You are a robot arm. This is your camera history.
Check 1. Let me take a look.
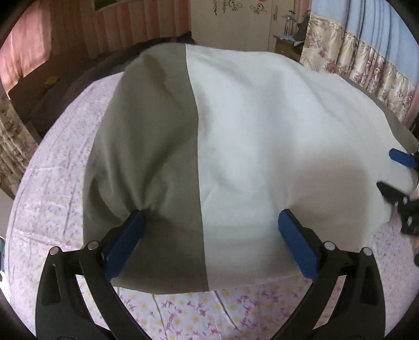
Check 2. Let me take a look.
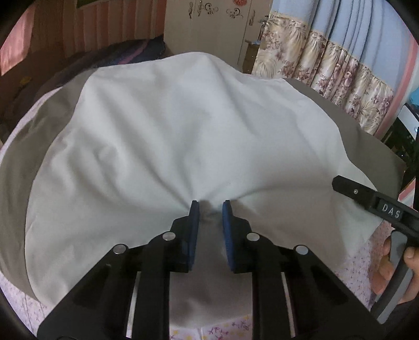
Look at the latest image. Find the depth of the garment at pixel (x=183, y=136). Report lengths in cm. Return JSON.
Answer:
{"answer_cm": 14.8}
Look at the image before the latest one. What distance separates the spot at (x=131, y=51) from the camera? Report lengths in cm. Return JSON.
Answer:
{"answer_cm": 148.5}
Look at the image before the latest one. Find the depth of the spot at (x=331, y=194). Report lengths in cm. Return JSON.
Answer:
{"answer_cm": 11.5}
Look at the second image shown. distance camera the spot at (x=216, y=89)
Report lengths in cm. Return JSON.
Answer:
{"answer_cm": 17.8}
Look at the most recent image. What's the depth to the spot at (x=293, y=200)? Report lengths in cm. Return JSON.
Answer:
{"answer_cm": 12.9}
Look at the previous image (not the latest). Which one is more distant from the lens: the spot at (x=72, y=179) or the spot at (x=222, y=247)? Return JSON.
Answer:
{"answer": "spot at (x=72, y=179)"}
